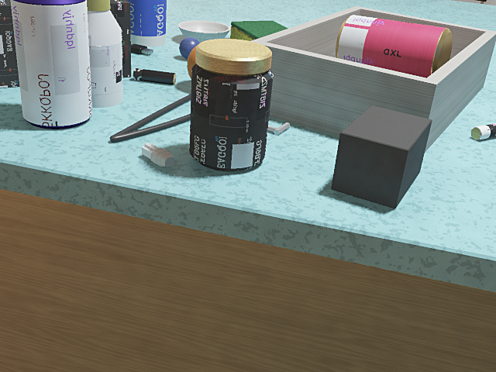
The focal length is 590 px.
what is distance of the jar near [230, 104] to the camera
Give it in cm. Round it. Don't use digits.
forty-eight centimetres
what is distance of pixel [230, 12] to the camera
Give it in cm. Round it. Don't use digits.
one hundred twelve centimetres
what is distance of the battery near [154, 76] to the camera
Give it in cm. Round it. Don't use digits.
seventy centimetres
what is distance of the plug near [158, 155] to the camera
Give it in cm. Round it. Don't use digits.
fifty-one centimetres
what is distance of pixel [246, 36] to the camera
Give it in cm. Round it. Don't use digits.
eighty-seven centimetres
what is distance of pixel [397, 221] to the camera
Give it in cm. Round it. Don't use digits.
forty-six centimetres
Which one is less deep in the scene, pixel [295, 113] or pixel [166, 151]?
pixel [166, 151]
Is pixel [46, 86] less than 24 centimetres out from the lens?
no
